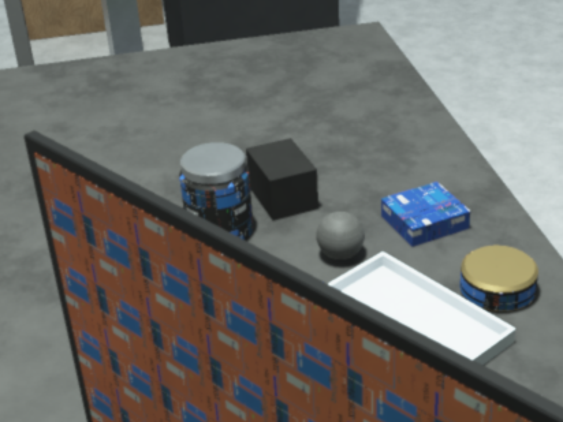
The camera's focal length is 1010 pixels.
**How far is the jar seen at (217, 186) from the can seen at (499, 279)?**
Somewhere around 337 mm.

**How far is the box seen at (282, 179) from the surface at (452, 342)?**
Somewhere around 313 mm.

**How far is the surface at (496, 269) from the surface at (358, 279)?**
Somewhere around 157 mm.

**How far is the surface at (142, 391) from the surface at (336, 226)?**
Somewhere around 543 mm.

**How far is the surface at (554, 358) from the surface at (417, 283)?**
Somewhere around 180 mm.

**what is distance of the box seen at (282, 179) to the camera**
Estimated at 1242 mm.

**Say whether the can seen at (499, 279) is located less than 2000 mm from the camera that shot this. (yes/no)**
yes

